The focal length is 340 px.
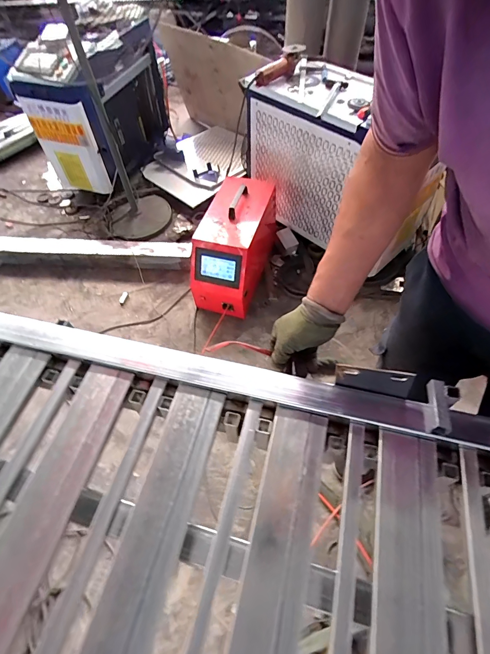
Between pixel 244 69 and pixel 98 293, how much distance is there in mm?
1850

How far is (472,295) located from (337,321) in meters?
0.19

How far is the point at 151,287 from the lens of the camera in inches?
69.08

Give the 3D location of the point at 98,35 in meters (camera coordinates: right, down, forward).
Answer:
(-0.719, -1.426, 1.668)

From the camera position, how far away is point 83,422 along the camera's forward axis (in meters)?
0.53

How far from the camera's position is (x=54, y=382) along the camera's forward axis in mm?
575

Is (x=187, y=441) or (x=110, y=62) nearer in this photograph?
(x=187, y=441)

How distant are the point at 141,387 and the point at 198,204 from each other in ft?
5.40

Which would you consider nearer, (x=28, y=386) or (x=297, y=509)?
(x=297, y=509)

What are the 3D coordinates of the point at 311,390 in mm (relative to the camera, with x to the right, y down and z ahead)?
(105, 101, 539)

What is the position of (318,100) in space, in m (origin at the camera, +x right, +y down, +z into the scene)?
(0.290, -0.895, 1.345)

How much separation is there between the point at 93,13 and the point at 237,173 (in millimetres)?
993

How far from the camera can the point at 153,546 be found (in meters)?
0.44

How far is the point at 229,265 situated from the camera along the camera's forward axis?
56.83 inches

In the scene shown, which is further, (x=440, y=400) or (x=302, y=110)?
(x=302, y=110)

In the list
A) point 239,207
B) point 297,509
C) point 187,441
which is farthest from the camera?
point 239,207

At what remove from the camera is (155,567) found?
0.42 meters

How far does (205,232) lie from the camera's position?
1.45 m

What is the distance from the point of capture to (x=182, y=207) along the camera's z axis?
6.760ft

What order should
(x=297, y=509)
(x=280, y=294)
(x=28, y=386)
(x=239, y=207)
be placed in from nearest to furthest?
(x=297, y=509) < (x=28, y=386) < (x=239, y=207) < (x=280, y=294)

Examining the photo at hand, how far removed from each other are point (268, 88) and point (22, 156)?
1792mm

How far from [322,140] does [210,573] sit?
4.799ft

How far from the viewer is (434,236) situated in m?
0.56
